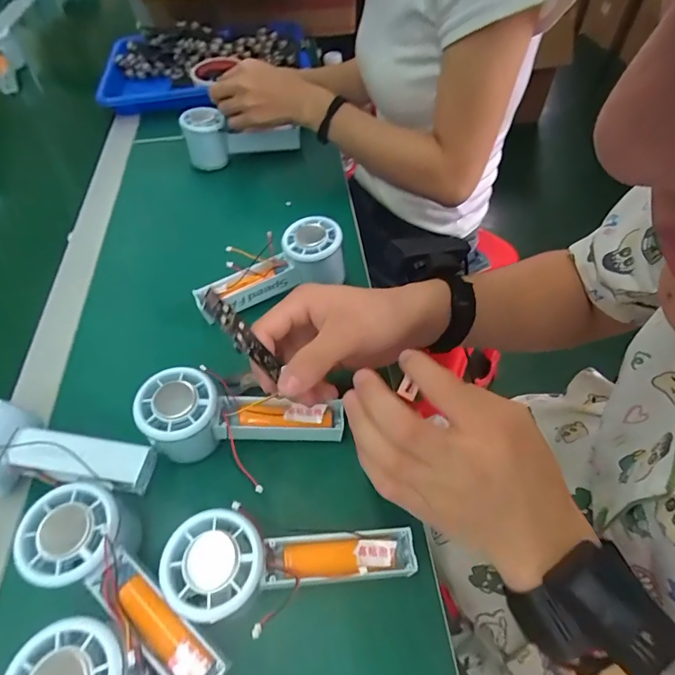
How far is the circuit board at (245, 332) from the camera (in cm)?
27.2
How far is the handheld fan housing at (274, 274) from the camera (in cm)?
41.9
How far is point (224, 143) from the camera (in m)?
0.56
